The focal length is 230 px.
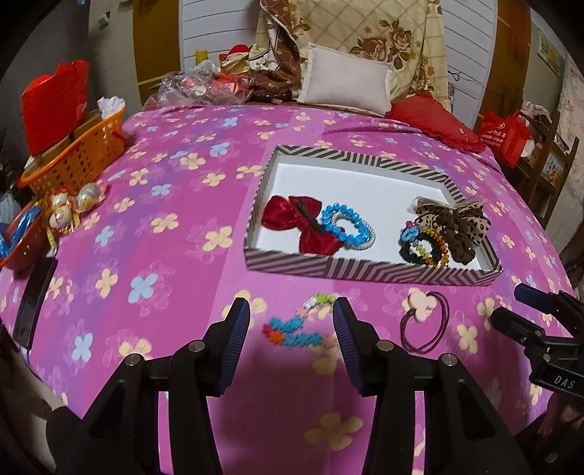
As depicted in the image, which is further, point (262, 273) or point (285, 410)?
point (262, 273)

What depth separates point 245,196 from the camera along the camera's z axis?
310mm

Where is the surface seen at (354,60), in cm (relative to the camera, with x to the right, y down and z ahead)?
(28.4, -85.2, 74.4)

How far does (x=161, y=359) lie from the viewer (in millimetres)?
71

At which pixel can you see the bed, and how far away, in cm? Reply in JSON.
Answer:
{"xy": [146, 256], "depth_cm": 23.2}

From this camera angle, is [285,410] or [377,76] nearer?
[285,410]

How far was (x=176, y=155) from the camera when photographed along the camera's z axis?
1.294 feet

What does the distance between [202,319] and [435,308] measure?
243 mm

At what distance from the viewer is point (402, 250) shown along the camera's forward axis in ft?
0.81

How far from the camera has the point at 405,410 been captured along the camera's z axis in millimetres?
44

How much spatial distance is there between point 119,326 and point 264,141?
1.307ft

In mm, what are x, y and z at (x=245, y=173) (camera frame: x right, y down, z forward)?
(-77, -118, 349)

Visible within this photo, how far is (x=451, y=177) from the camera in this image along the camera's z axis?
0.42 metres

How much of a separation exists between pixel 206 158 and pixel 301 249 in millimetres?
274

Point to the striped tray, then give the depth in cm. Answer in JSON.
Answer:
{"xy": [365, 269], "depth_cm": 20.7}

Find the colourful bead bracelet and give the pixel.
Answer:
(297, 323)

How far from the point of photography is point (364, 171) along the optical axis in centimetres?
36.2

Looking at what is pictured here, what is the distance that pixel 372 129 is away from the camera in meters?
0.53

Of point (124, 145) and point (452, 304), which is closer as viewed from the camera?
point (452, 304)

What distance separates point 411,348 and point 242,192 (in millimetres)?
291
